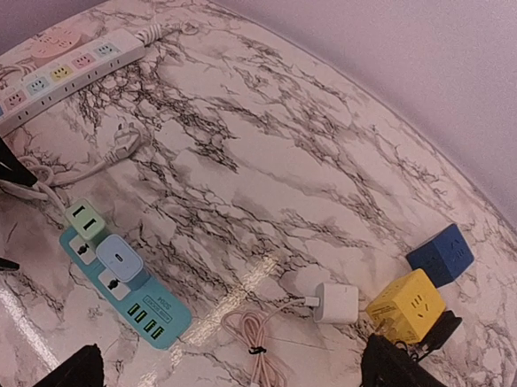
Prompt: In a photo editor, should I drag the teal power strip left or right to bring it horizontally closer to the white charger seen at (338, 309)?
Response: right

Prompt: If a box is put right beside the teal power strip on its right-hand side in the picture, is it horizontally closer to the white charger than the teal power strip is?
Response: yes

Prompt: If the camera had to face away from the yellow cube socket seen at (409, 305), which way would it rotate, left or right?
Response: left

